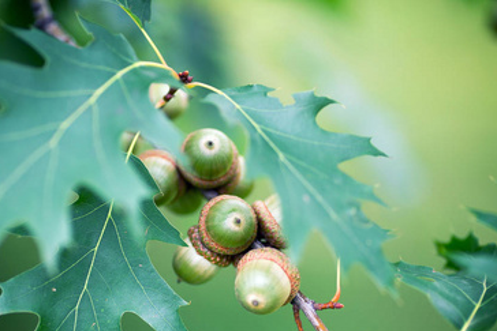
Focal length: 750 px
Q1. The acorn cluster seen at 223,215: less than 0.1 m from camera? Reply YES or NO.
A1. NO

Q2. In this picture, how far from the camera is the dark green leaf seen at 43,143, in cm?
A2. 18.7 cm

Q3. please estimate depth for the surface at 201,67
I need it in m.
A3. 0.326 m

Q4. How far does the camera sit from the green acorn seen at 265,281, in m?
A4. 0.224 m

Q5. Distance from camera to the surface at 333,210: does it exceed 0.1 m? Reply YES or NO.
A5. YES

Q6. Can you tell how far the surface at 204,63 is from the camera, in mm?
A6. 328 mm

